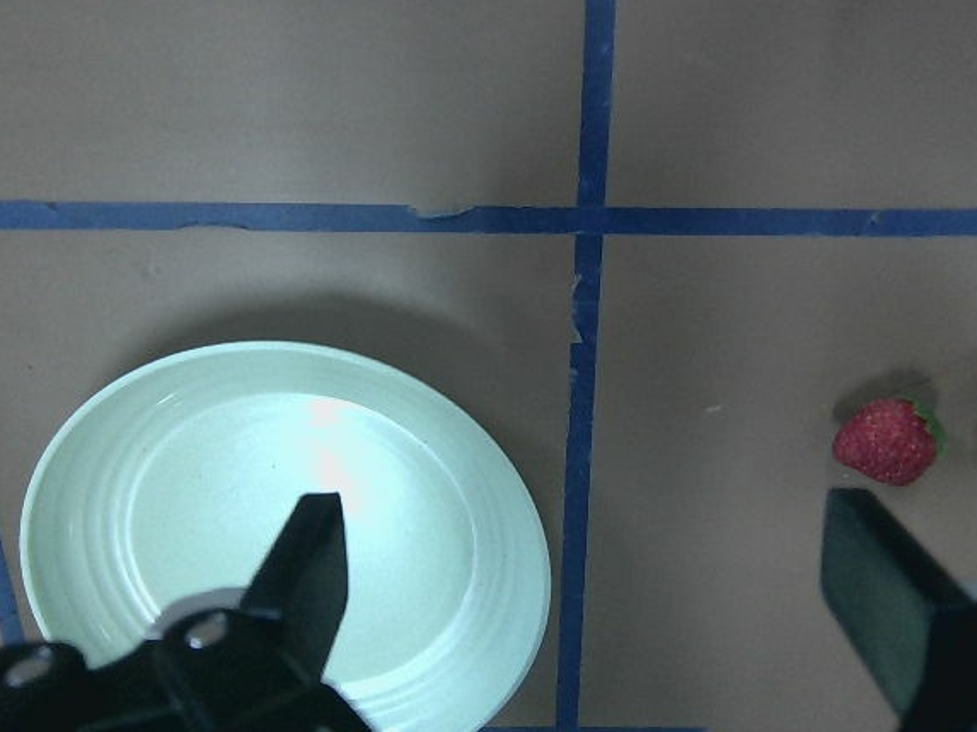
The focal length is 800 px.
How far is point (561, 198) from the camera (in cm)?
27.6
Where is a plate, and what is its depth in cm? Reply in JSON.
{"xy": [161, 493], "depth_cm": 30.4}
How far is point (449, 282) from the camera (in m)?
0.28
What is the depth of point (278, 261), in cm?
28.2
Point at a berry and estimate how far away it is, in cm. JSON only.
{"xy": [892, 441], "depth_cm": 28.0}
